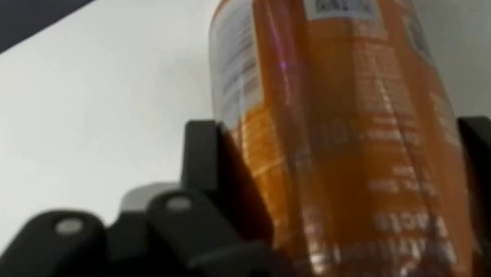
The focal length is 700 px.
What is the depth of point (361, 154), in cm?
13.1
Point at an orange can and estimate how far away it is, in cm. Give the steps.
Location: (333, 60)
Edge pixels: (236, 173), (451, 109)
Size in the image = sqrt((451 - 236)^2 + (173 - 109)^2) = 224 px
Physical size: about 4.9 cm
Distance from the camera = focal length * physical size / size in the image = 700 * 4.9 / 224 = 15.3 cm
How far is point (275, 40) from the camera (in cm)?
15.5
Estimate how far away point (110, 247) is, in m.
0.119
